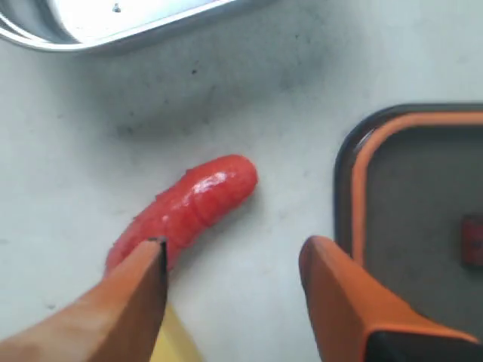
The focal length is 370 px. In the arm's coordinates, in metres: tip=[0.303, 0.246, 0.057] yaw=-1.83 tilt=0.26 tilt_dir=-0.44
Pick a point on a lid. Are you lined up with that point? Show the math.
Lid: pixel (423, 204)
Going straight down, the gripper lands at: (230, 213)
Gap right in the image ≈ 0.105 m
Gap up in the image ≈ 0.005 m
Image right, in the arm's axes = (cos(yaw), sin(yaw)) = (cos(-1.83), sin(-1.83)) = (-0.256, -0.967)
Image up, in the arm's axes = (-sin(yaw), cos(yaw)) = (0.967, -0.256)
Move = gap right × image right + gap up × image up = 0.105 × (-0.256, -0.967) + 0.005 × (0.967, -0.256) = (-0.022, -0.103) m
Target = tip + move = (0.303, 0.246) + (-0.022, -0.103) = (0.281, 0.143) m
Length of the move = √((-0.022)² + (-0.103)²) = 0.105 m
Lined up (within 0.02 m)? 0.105 ≥ 0.02, so no
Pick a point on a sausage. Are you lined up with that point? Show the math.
Sausage: pixel (190, 206)
Going straight down, the gripper lands at: (230, 213)
Gap right in the image ≈ -0.019 m
Gap up in the image ≈ 0.009 m
Image right, in the arm's axes = (cos(yaw), sin(yaw)) = (cos(-1.83), sin(-1.83)) = (-0.256, -0.967)
Image up, in the arm's axes = (-sin(yaw), cos(yaw)) = (0.967, -0.256)
Move = gap right × image right + gap up × image up = -0.019 × (-0.256, -0.967) + 0.009 × (0.967, -0.256) = (0.014, 0.016) m
Target = tip + move = (0.303, 0.246) + (0.014, 0.016) = (0.317, 0.262) m
Length of the move = √(0.014² + 0.016²) = 0.021 m
Lined up (within 0.02 m)? 0.021 ≥ 0.02, so no
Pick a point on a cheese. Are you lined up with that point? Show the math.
Cheese: pixel (177, 342)
Going straight down, the gripper lands at: (230, 213)
Gap right in the image ≈ -0.025 m
Gap up in the image ≈ -0.055 m
Image right, in the arm's axes = (cos(yaw), sin(yaw)) = (cos(-1.83), sin(-1.83)) = (-0.256, -0.967)
Image up, in the arm's axes = (-sin(yaw), cos(yaw)) = (0.967, -0.256)
Move = gap right × image right + gap up × image up = -0.025 × (-0.256, -0.967) + (-0.055) × (0.967, -0.256) = (-0.047, 0.038) m
Target = tip + move = (0.303, 0.246) + (-0.047, 0.038) = (0.256, 0.284) m
Length of the move = √((-0.047)² + 0.038²) = 0.060 m
Lined up (within 0.02 m)? 0.060 ≥ 0.02, so no
